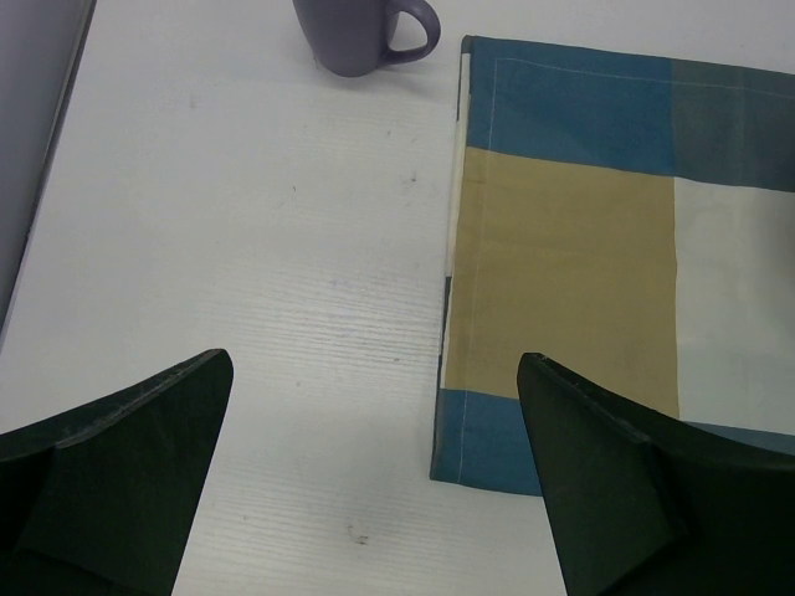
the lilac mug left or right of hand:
Left
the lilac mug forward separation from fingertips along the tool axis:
28.0cm
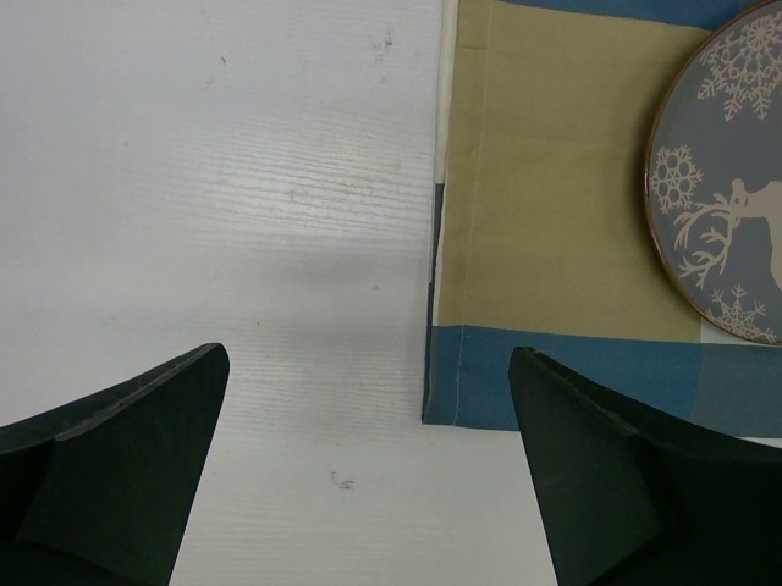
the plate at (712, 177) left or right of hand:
Right
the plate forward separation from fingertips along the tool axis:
16.7cm
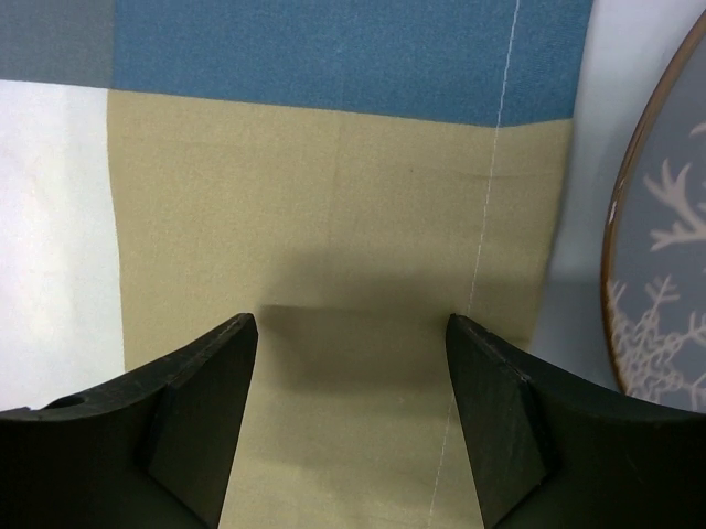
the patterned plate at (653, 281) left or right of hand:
Right
